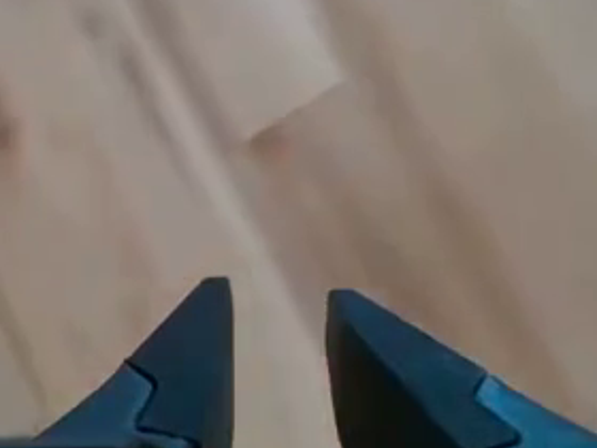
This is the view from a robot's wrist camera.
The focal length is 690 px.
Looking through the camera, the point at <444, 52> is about 18.5 cm away.
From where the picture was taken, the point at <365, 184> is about 19.2 cm away.
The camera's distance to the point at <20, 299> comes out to 22.2 cm.
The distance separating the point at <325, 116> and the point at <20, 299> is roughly 11.7 cm.
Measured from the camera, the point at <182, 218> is 20.6 cm away.
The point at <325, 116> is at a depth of 19.4 cm.
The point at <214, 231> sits 20.4 cm from the camera.
